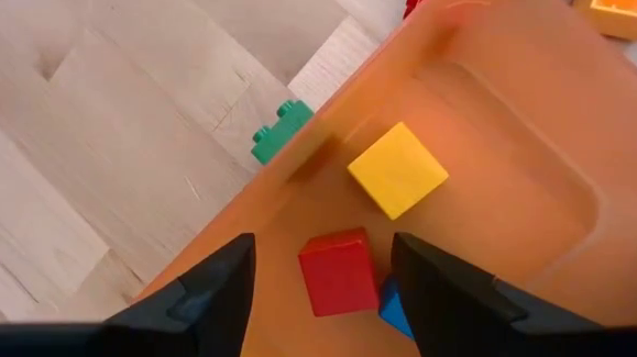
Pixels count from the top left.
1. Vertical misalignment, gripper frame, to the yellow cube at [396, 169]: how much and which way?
11 mm up.
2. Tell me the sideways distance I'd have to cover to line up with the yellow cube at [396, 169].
31 mm right.
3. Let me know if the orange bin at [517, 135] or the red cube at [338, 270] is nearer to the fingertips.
The red cube.
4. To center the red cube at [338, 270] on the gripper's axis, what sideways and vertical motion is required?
8 mm right and 31 mm down.
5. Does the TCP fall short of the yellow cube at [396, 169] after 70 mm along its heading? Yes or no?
No.
